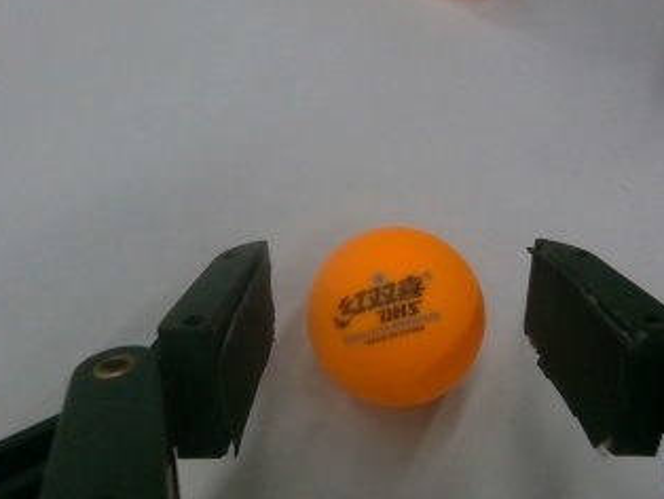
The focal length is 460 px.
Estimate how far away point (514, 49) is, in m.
0.218
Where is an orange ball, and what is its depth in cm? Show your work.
Position in the image: (396, 309)
Opposite edges: (333, 254), (459, 379)
Span in pixels = sqrt((459 - 333)^2 + (379 - 254)^2) = 177 px
Actual span: about 3.7 cm
Distance = focal length * actual span / span in pixels = 460 * 3.7 / 177 = 9.6 cm
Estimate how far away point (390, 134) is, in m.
0.173
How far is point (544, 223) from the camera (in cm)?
15.8
